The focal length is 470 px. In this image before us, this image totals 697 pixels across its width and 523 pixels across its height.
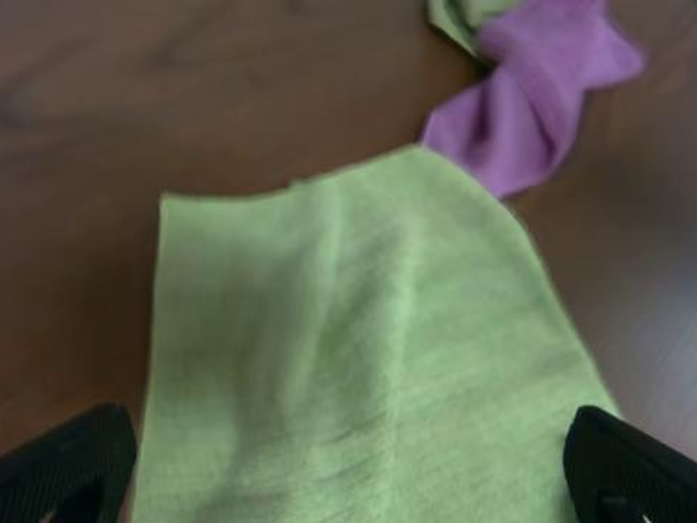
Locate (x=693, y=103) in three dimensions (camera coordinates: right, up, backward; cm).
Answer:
(37.4, 17.1, -50.9)

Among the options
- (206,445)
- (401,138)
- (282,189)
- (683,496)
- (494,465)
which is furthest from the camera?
(401,138)

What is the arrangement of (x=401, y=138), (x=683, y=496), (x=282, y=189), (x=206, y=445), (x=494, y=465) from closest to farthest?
(x=683, y=496) < (x=206, y=445) < (x=494, y=465) < (x=282, y=189) < (x=401, y=138)

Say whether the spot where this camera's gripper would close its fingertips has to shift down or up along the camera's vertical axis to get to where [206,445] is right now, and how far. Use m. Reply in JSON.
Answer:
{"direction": "down", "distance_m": 0.054}

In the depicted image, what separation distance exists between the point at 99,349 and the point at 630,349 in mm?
334

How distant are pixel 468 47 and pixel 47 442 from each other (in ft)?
1.446

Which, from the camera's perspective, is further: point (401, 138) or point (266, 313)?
point (401, 138)

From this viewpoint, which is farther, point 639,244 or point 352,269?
point 639,244

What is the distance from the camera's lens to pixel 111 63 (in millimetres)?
315

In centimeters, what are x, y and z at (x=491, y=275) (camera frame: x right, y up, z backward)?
(9.7, -0.9, -32.0)

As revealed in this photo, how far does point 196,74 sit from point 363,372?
23.6 cm

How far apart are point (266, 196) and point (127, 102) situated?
11.2 centimetres

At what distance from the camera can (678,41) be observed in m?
0.571

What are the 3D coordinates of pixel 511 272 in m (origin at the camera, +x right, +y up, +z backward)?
(0.113, -0.007, -0.326)

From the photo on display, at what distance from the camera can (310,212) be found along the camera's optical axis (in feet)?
0.973

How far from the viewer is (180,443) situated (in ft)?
0.728

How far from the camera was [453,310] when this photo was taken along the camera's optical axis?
30.0 centimetres

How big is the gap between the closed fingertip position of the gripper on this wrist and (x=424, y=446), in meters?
0.177

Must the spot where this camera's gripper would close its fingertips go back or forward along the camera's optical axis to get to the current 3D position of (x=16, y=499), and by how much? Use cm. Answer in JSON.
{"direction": "back", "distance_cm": 3.2}

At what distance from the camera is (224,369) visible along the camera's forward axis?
0.244 metres

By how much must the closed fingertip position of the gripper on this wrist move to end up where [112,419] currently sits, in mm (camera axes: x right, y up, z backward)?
(-43, 4, 8)

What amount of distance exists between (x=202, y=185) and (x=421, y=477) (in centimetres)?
21.0

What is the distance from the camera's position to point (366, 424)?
0.820 ft

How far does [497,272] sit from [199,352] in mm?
200

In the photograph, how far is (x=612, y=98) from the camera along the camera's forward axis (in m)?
0.468

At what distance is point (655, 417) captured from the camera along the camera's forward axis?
12.04 inches
